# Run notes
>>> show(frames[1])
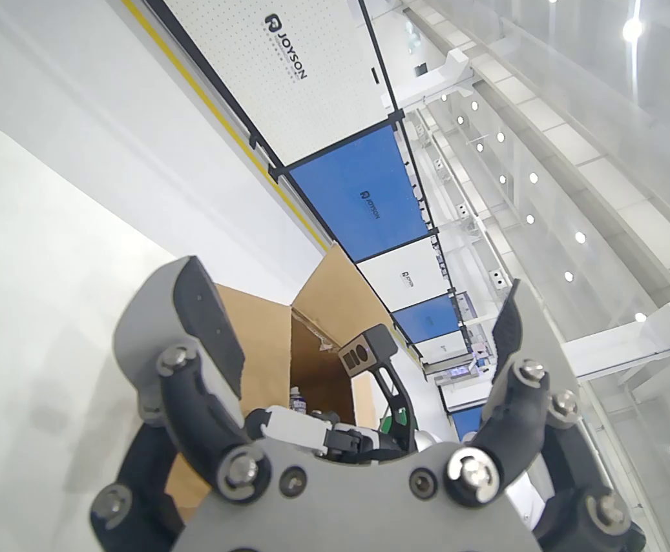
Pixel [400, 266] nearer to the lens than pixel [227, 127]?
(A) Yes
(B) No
(B)
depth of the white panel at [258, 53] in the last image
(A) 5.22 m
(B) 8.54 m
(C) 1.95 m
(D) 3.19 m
(C)
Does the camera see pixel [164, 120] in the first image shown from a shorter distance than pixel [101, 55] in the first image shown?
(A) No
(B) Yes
(A)
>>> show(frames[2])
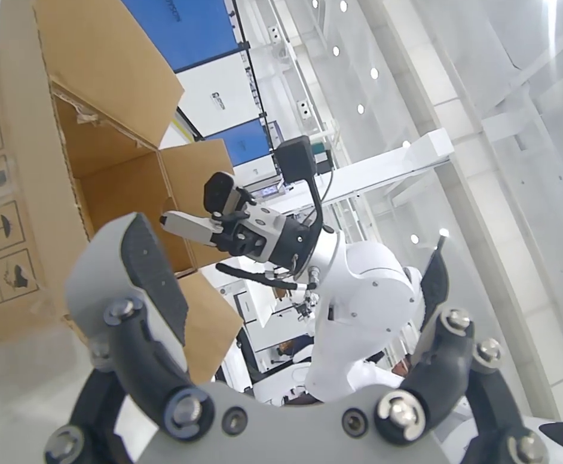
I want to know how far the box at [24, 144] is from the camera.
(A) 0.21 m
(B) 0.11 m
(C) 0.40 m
(A)
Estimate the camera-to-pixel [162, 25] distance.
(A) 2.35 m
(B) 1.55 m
(A)
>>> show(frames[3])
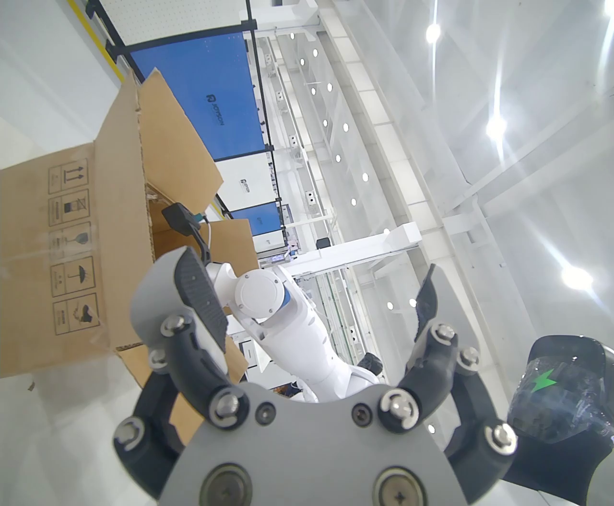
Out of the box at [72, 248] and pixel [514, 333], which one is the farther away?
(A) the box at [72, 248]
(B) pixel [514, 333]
(B)
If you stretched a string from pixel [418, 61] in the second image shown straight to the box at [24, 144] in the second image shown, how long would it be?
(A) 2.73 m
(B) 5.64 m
(B)
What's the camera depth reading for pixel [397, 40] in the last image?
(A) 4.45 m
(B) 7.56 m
(A)
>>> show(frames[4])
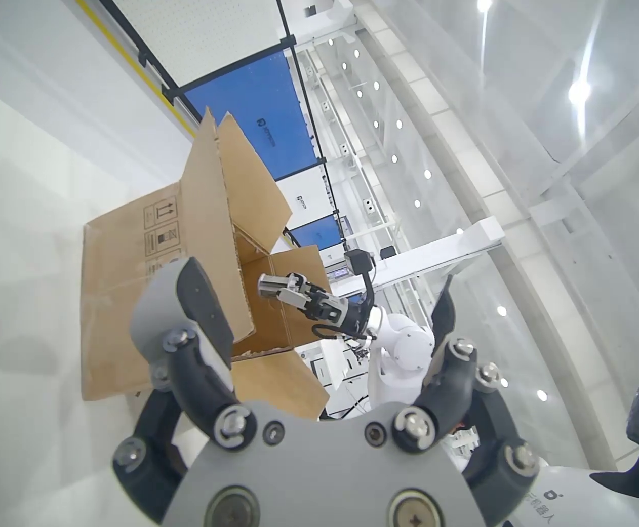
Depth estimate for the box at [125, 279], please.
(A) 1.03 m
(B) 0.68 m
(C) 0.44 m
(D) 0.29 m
(D)
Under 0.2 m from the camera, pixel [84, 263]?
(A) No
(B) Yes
(A)
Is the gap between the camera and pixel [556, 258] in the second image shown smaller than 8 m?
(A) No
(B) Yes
(B)
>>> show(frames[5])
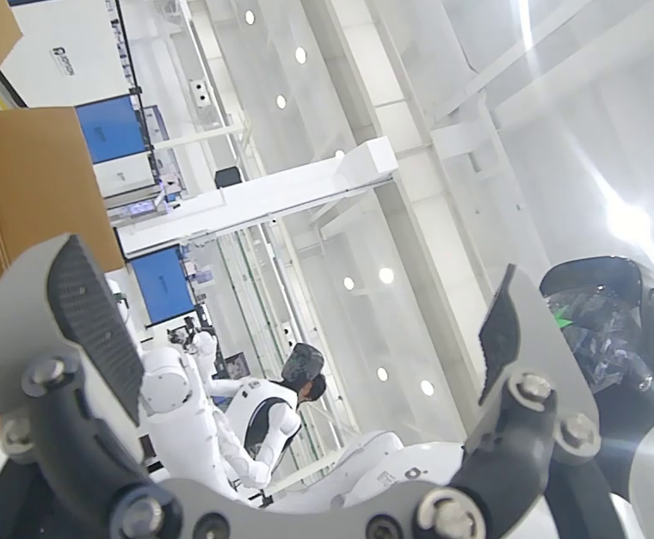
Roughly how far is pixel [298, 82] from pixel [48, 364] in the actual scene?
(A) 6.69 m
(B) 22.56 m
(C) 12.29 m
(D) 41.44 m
(A)
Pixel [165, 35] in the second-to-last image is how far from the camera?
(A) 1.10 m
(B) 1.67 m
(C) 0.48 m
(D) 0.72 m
(B)
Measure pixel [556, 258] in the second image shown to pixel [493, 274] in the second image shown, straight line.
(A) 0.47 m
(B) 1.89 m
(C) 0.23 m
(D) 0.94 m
(D)
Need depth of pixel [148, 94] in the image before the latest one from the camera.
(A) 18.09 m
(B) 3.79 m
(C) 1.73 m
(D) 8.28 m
(C)
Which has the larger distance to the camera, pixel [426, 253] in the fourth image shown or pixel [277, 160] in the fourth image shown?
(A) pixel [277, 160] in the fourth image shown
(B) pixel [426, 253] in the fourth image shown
(B)
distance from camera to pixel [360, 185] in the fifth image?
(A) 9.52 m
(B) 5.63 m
(B)
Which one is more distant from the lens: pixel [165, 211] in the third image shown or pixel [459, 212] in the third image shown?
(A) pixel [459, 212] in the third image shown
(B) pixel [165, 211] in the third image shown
(A)
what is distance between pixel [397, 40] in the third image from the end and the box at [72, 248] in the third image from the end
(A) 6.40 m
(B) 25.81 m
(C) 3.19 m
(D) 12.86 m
(A)
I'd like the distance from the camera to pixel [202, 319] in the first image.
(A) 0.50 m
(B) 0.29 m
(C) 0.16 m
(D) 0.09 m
(D)
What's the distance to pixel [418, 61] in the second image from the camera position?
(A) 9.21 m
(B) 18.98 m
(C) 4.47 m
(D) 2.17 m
(C)
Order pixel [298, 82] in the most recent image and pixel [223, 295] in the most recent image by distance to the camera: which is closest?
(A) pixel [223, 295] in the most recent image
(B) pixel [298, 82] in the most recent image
(B)
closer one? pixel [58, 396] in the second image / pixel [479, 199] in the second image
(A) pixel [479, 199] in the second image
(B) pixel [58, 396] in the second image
(B)
